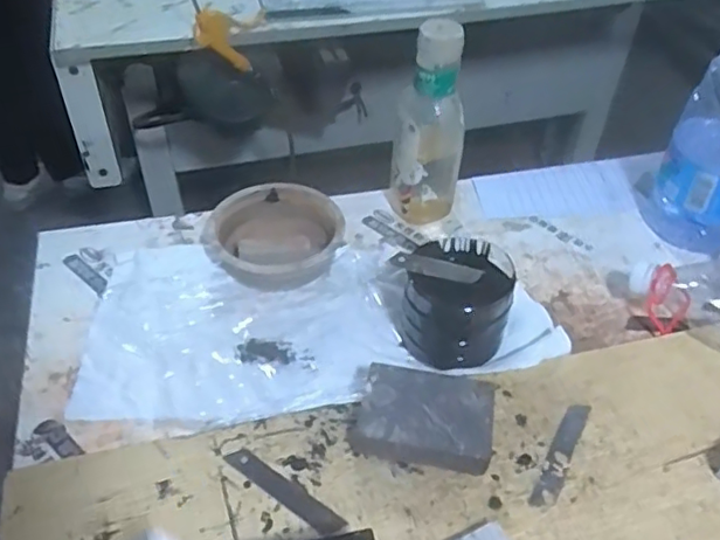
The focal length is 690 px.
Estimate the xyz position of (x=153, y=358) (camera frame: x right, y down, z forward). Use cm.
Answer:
(-17.8, 7.6, 59.3)

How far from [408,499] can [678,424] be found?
0.228m

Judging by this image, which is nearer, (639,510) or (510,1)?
(639,510)

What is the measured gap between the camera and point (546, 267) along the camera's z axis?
0.698 m

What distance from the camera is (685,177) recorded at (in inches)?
27.05

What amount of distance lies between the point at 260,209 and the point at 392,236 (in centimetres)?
14.2

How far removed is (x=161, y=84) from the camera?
4.440 feet

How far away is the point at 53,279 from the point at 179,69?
57.0 centimetres

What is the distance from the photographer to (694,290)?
2.113ft

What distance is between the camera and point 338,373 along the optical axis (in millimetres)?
591

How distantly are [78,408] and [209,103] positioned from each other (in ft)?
2.578

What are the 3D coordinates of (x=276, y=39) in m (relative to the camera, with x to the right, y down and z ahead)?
(-0.128, -0.354, 1.053)

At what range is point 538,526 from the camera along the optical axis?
0.487 metres

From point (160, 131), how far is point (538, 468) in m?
1.281

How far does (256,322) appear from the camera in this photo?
0.631 m

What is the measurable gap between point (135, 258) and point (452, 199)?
13.31 inches

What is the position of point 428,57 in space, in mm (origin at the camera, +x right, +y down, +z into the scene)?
(62, -194, 627)

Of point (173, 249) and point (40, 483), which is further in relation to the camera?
point (173, 249)

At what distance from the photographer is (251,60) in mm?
1081

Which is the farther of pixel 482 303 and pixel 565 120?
pixel 565 120

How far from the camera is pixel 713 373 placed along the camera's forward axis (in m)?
0.583

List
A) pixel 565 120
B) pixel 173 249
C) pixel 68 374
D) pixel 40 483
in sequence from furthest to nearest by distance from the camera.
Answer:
pixel 565 120 > pixel 173 249 > pixel 68 374 > pixel 40 483

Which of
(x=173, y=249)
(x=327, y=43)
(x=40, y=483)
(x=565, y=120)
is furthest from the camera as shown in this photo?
(x=565, y=120)
